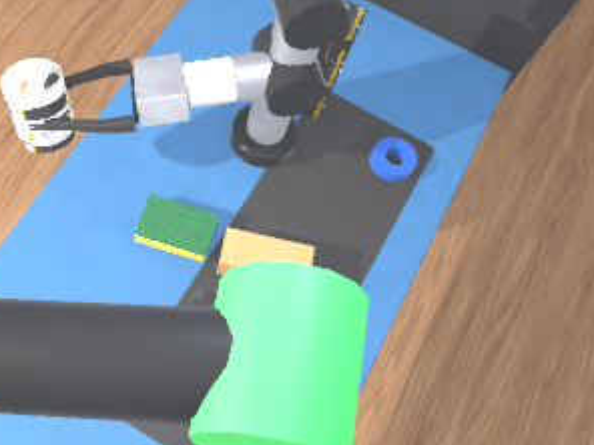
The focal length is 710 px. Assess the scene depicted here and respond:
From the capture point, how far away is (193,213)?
1018mm

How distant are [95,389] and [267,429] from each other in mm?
108

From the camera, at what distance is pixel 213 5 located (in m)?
1.235

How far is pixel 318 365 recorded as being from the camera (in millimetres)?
402

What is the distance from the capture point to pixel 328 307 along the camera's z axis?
42.1 cm

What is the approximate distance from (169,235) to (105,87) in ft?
3.619

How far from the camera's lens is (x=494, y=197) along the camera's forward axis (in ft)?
6.824

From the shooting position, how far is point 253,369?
398 millimetres

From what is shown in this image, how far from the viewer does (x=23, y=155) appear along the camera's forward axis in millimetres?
1807

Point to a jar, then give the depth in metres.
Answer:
(37, 103), 0.847 metres

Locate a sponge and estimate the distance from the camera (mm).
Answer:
(177, 227), 1002 mm

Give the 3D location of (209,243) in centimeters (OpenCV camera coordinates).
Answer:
(-12.6, 3.0, 100.2)

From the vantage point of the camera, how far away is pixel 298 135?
111.3cm

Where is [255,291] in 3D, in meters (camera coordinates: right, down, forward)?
(-0.025, 0.042, 0.423)
